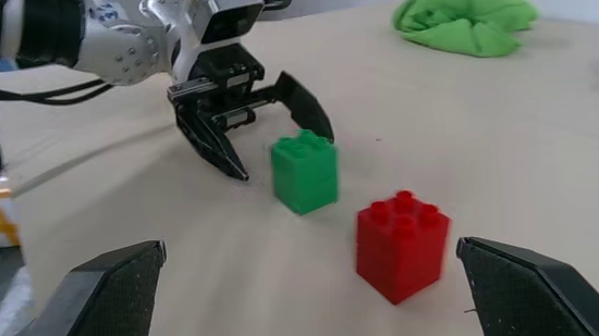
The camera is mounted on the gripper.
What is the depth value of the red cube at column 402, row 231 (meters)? 0.18 meters
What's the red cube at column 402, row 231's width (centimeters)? 4 centimeters
